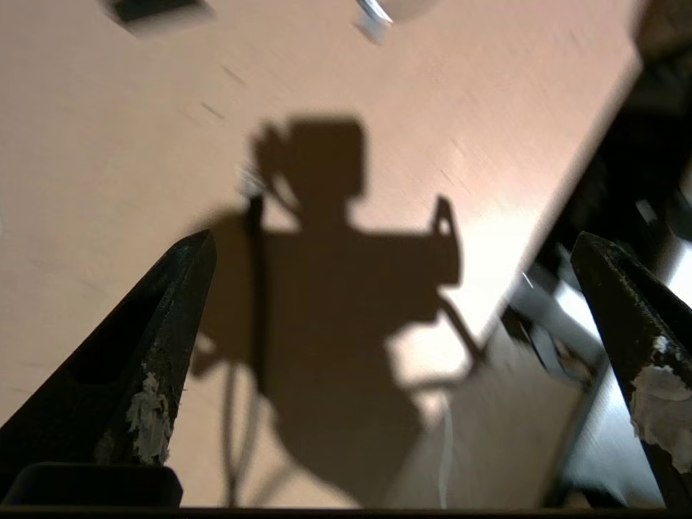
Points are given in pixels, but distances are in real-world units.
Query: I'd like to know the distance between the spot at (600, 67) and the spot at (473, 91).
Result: Just about 7 cm.
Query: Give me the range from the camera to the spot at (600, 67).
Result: Approximately 26 cm.
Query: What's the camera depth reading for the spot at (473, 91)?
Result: About 28 cm.
